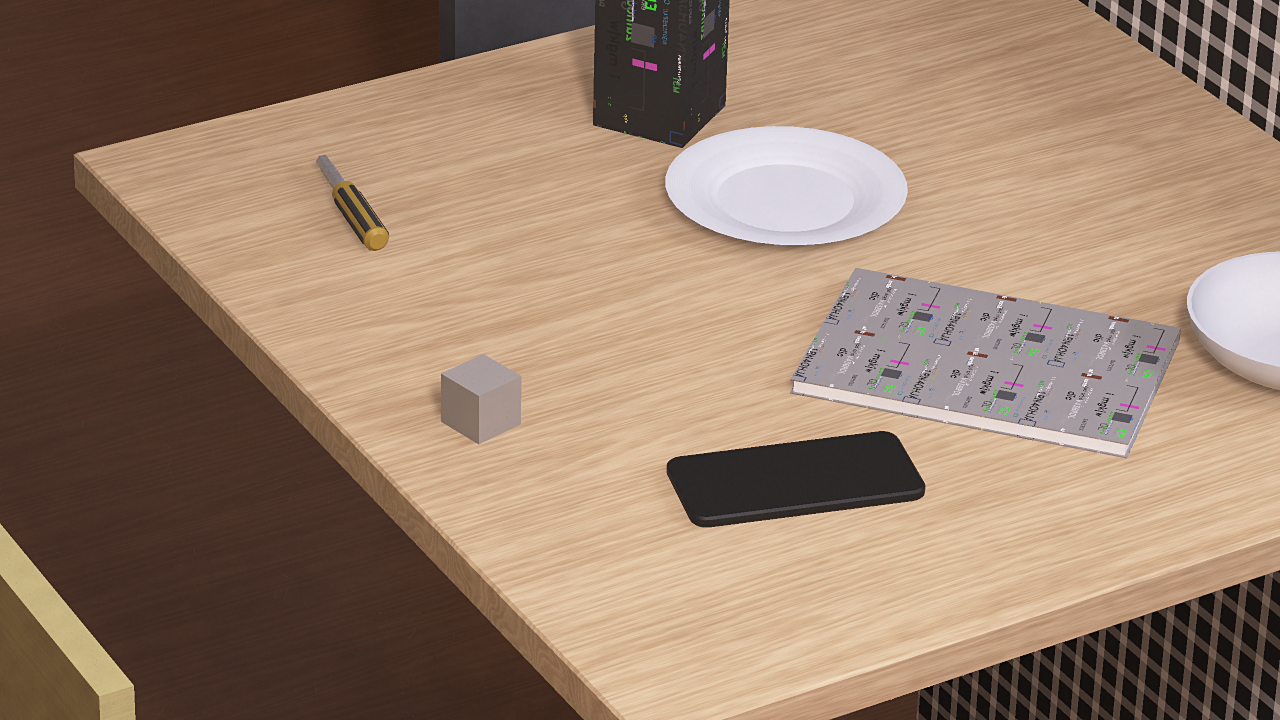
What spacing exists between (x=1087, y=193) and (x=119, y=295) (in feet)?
6.141

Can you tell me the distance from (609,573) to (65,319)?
2120 mm

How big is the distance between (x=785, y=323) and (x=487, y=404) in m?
0.247

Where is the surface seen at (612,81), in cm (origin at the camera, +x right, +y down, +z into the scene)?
(-1.9, -19.6, 323.3)

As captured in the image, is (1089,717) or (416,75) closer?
(416,75)

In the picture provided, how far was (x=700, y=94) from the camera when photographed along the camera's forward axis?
3239 mm

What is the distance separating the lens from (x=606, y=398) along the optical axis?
294.8 centimetres

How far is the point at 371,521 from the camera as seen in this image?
4.496m

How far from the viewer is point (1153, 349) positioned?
9.825ft

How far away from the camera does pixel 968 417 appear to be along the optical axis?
115.19 inches

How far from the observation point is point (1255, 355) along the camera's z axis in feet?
9.858

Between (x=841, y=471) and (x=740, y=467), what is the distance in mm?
63

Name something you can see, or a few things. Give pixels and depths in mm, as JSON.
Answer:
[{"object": "plate", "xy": [786, 185], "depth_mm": 3184}, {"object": "block", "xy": [481, 399], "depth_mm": 2882}]

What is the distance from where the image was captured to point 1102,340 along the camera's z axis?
118.22 inches

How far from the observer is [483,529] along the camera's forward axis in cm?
281.5

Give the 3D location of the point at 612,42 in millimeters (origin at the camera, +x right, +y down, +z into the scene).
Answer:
(-19, -223, 3218)

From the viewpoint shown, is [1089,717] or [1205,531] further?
[1089,717]

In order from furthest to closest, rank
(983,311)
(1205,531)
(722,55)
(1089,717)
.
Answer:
1. (1089,717)
2. (722,55)
3. (983,311)
4. (1205,531)
